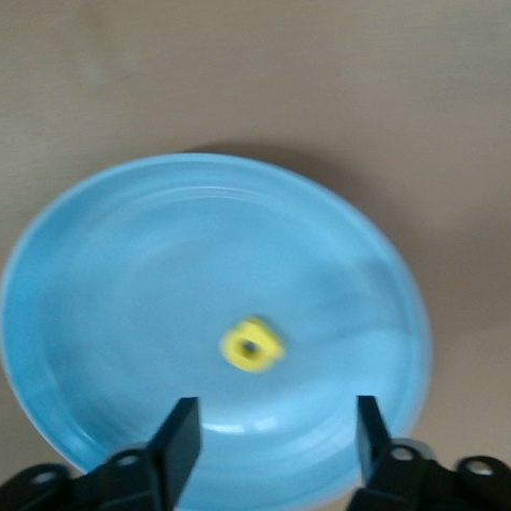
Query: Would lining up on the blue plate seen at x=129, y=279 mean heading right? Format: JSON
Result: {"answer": false}
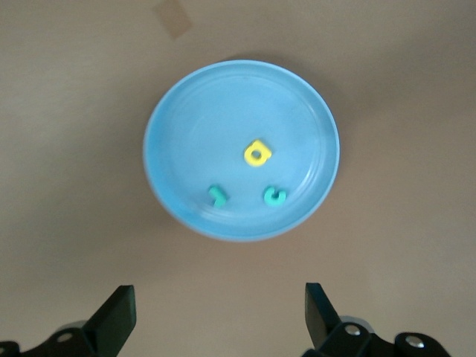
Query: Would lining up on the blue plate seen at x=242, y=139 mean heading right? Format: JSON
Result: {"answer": true}
